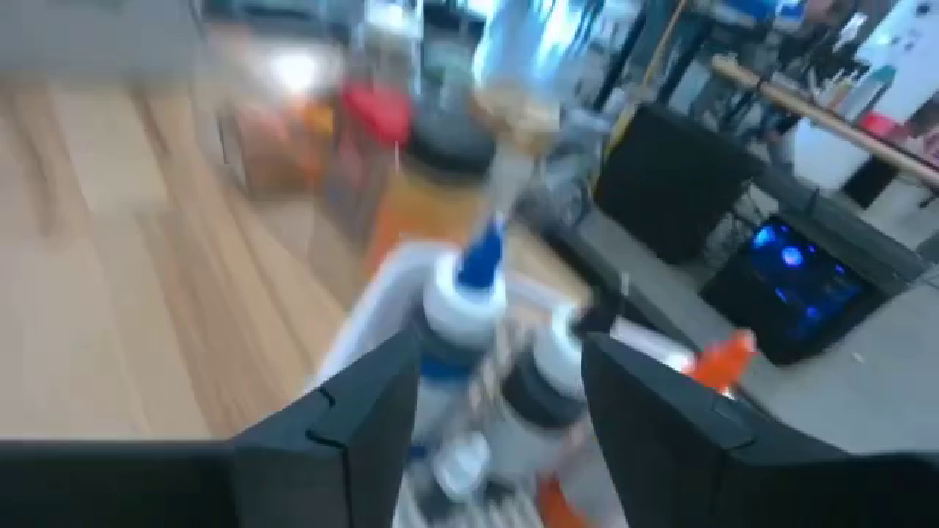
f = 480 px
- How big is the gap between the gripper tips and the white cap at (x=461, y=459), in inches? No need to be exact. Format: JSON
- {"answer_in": 4}
